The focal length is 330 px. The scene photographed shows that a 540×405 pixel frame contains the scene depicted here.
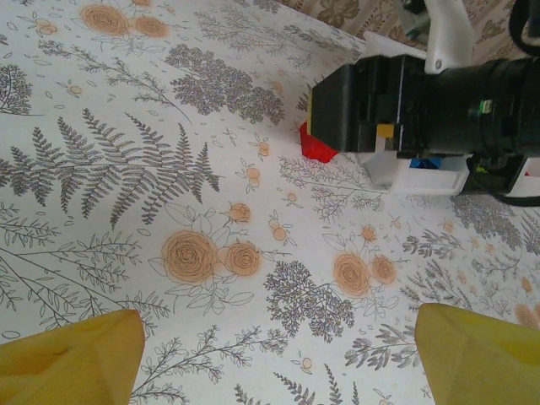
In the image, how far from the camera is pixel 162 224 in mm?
239

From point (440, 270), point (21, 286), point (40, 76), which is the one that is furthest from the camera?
point (440, 270)

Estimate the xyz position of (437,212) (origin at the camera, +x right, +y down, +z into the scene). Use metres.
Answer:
(0.205, 0.011, 0.407)

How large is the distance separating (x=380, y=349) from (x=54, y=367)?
26.7 cm

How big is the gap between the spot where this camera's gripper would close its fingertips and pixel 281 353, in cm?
16.0

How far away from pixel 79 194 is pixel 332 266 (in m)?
0.208

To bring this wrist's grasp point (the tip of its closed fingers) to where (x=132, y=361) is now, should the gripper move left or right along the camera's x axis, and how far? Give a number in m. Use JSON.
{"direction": "left", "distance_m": 0.040}

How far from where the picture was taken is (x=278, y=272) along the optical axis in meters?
0.265

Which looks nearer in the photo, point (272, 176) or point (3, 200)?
point (3, 200)

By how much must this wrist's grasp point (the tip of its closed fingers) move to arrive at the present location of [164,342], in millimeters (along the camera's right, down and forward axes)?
(-70, 53, 111)

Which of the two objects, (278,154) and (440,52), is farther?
(278,154)

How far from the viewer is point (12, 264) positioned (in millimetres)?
187

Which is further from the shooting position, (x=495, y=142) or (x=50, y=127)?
(x=50, y=127)

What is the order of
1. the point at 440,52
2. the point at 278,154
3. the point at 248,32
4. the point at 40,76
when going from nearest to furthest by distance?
the point at 440,52 → the point at 40,76 → the point at 278,154 → the point at 248,32

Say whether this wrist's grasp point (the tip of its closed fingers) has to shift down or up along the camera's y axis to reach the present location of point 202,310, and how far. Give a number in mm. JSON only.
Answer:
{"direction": "down", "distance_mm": 39}

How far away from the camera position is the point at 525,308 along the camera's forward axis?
0.399 m

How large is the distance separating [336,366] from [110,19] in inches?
14.31

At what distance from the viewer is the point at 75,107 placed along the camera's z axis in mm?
249

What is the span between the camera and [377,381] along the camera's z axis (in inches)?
10.26

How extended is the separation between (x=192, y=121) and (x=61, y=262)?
0.517 feet

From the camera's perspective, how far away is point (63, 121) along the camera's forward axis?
240 mm

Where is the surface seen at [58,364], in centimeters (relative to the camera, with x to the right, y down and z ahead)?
(-4.2, 3.2, 6.3)

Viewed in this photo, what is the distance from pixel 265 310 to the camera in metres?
0.246

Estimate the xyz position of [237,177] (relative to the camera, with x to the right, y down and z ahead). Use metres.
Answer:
(-0.031, -0.022, 0.290)

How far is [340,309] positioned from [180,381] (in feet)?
0.455

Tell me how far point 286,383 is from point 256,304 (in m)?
0.058

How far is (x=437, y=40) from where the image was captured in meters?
0.213
